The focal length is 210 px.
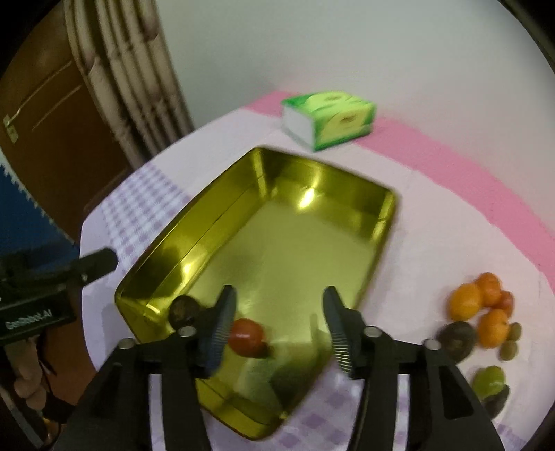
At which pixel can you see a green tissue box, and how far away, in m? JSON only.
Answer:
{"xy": [330, 118], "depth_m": 0.269}

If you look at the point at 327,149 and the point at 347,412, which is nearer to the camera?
the point at 347,412

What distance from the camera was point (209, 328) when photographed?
7.9 cm

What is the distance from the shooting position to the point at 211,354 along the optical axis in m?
0.070

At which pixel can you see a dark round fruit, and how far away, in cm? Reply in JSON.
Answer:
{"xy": [183, 309], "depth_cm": 16.2}

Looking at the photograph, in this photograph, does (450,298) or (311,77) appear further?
(311,77)

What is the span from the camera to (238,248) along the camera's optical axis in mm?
217

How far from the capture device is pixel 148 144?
2.780 feet

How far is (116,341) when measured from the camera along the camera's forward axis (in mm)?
164

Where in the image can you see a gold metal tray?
(385, 222)

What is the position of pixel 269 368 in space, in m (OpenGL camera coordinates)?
(-0.007, -0.107, -0.149)

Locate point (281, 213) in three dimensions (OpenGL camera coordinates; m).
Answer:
(0.004, 0.025, -0.238)

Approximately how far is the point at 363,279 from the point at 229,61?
73.1 cm

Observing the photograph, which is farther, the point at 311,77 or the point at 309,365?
the point at 311,77

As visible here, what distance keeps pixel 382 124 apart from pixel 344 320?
0.420m

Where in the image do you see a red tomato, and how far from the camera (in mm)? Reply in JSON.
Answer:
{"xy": [247, 337], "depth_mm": 146}

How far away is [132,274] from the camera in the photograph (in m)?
0.162

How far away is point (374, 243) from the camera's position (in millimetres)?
205

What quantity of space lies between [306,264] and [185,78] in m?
1.015

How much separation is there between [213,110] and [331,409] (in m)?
0.985

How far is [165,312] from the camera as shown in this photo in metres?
0.184
